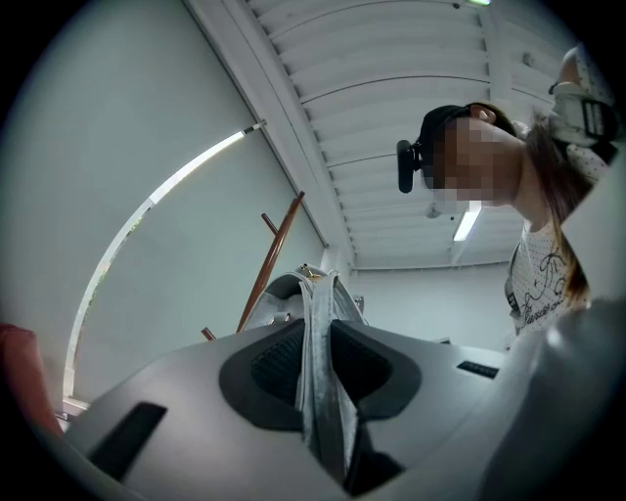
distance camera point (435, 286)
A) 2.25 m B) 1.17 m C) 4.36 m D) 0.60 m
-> A)
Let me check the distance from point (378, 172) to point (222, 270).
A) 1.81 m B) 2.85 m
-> A)
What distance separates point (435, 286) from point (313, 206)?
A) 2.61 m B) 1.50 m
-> A)
